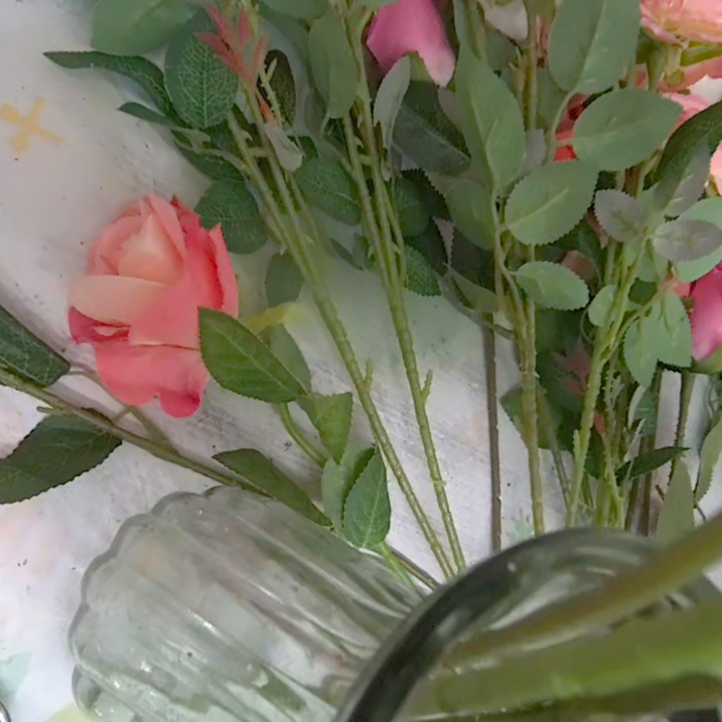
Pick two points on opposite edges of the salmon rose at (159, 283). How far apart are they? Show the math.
True size ≈ 6.9 cm
Edges: (115, 396), (189, 210)
Size in pixels = √((189 − 115)² + (396 − 210)²) = 200 px
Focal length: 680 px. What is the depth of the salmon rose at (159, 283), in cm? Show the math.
Depth = focal length × true size ÷ size in pixels = 680 × 6.9 ÷ 200 = 23.5 cm
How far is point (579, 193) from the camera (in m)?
0.281
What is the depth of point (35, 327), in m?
0.258
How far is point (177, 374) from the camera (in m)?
0.254
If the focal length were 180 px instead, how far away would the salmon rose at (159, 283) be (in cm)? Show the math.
Depth = focal length × true size ÷ size in pixels = 180 × 6.9 ÷ 200 = 6.2 cm
